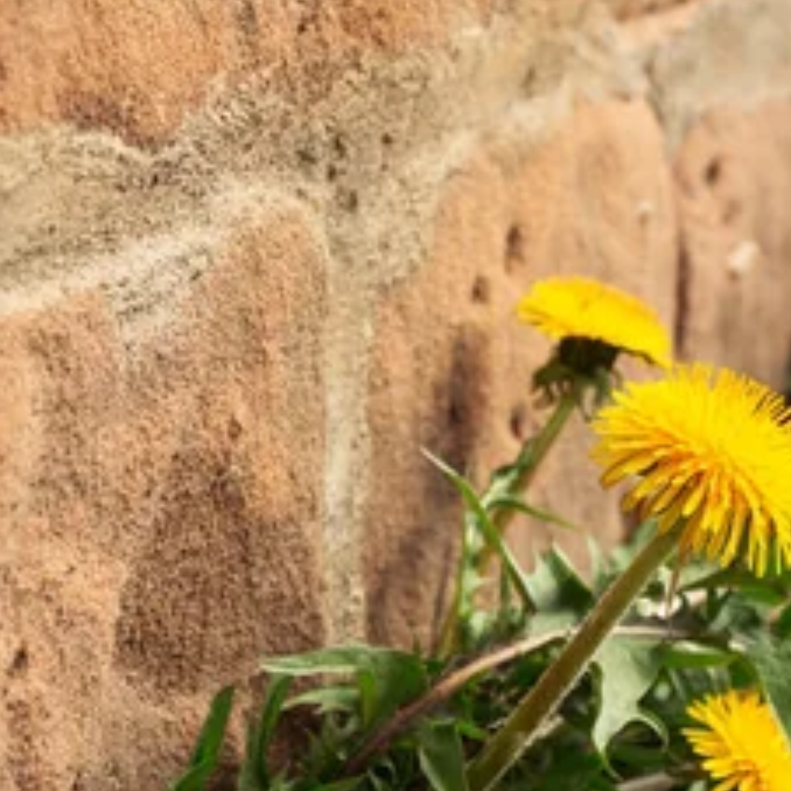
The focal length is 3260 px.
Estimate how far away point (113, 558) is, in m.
0.476
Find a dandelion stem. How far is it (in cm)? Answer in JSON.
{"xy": [565, 666], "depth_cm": 50.8}
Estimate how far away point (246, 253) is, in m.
0.502
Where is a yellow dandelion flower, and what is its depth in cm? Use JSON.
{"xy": [719, 467], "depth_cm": 49.2}
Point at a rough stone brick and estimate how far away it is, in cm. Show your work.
Position in the image: (484, 341)
Endpoints: (372, 628), (610, 103)
Apparent span = sqrt((610 - 372)^2 + (628 - 103)^2) = 576 px
Real span ≈ 10.4 cm
Distance from the camera = focal length * real span / apparent span = 3260 * 10.4 / 576 = 58.9 cm
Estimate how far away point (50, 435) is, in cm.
45.7
